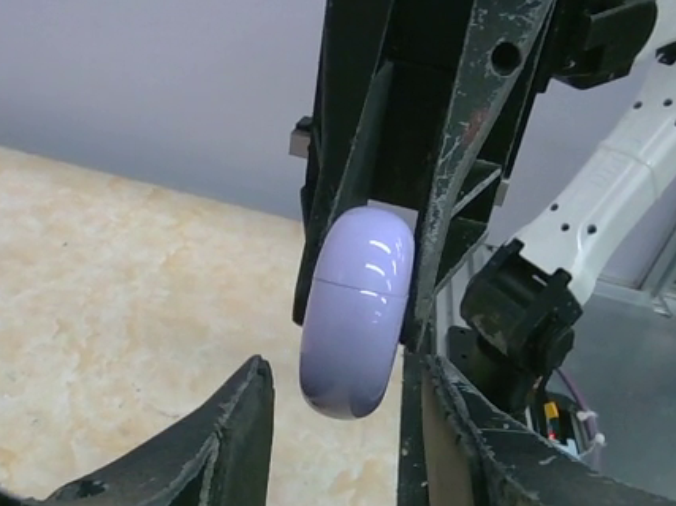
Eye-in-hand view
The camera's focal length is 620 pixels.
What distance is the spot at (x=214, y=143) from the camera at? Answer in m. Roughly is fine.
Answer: 0.80m
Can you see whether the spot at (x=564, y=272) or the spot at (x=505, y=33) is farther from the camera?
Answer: the spot at (x=564, y=272)
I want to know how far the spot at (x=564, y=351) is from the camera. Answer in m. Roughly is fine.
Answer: 0.48m
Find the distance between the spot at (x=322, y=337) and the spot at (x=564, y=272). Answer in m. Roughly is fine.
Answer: 0.38m
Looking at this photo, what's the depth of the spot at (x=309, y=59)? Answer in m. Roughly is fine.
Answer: 0.73m
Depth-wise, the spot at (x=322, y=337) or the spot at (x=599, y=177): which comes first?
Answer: the spot at (x=322, y=337)
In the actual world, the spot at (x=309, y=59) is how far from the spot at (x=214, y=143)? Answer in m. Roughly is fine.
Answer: 0.16m
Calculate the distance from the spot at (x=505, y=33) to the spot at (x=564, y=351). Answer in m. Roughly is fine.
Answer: 0.37m
